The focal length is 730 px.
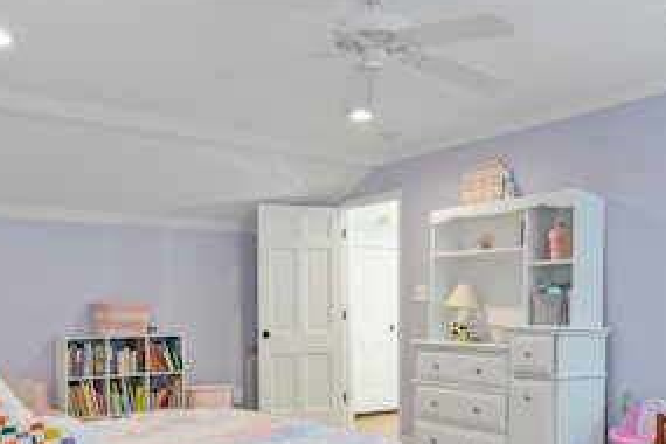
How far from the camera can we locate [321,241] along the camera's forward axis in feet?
20.5

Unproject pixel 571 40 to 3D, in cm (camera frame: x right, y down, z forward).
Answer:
(113, -84, 345)

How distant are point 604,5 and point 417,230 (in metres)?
2.71

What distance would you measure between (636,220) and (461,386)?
1.47 m

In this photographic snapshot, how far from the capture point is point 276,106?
454 centimetres

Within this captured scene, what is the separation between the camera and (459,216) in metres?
4.80

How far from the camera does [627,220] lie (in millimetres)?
4135

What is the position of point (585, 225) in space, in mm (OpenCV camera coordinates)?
(1467, 25, 4130)

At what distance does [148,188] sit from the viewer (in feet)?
18.6

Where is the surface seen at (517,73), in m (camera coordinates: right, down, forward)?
(0.99, -0.78, 3.92)

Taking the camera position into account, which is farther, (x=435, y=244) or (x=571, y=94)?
(x=435, y=244)

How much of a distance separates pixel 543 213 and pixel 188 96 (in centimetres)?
226

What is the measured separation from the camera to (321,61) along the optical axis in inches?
147

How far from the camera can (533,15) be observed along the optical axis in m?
3.17

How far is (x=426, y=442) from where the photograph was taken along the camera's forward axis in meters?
4.72

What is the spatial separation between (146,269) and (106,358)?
0.87 m

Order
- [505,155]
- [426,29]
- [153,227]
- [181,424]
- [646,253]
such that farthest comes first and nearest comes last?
[153,227] → [505,155] → [646,253] → [181,424] → [426,29]

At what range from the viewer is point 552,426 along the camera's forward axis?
388 centimetres

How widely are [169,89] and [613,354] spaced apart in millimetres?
2982

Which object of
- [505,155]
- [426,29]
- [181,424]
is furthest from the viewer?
[505,155]

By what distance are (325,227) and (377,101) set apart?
2.01 meters

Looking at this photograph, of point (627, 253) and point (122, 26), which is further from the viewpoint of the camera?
point (627, 253)

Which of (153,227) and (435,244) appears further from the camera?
(153,227)
